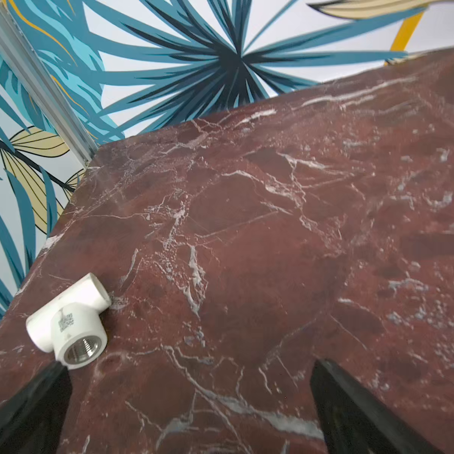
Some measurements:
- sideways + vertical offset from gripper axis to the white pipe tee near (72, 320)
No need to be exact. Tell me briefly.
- Go 0.09 metres left and 0.06 metres down.
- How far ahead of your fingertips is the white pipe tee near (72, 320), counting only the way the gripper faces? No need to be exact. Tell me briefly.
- Approx. 0.08 metres.
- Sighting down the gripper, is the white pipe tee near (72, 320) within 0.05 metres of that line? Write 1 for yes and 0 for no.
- 0
